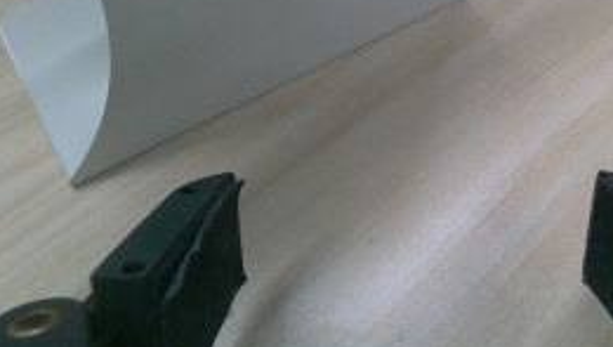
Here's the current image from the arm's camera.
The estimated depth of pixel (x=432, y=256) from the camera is 12 cm.
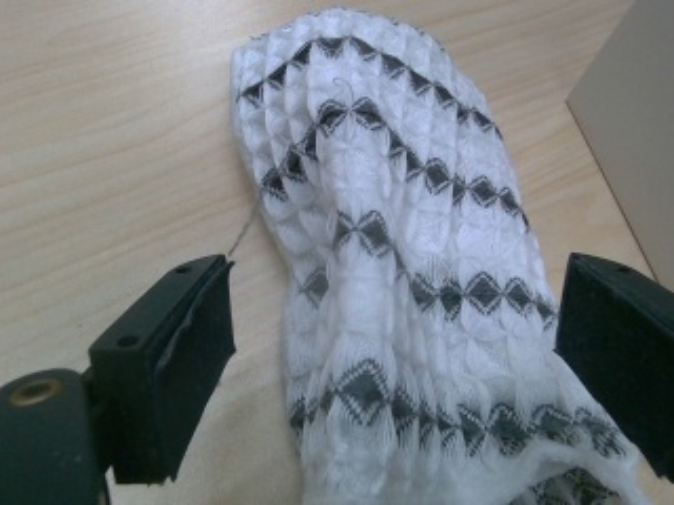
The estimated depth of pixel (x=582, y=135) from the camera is 20 cm.
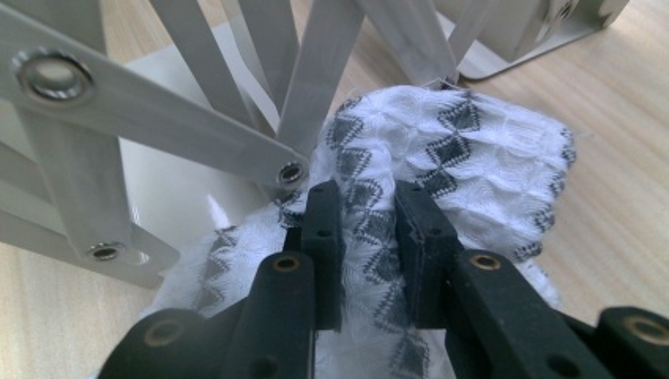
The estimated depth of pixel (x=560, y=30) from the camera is 18 cm.
